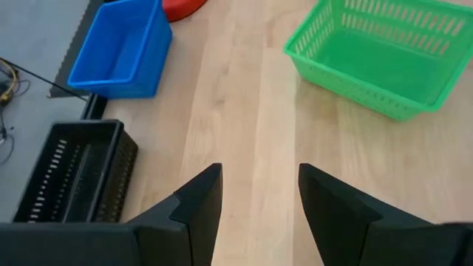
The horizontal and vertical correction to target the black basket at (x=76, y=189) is 23.4 centimetres to the left and 12.6 centimetres down.
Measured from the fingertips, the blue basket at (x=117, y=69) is 38.0 centimetres away.
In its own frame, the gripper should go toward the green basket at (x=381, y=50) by 16.0 centimetres to the right and 5.4 centimetres up.
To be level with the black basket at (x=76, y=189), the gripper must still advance 18.4 centimetres.
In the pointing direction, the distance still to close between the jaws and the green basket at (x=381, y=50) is 20.5 centimetres.
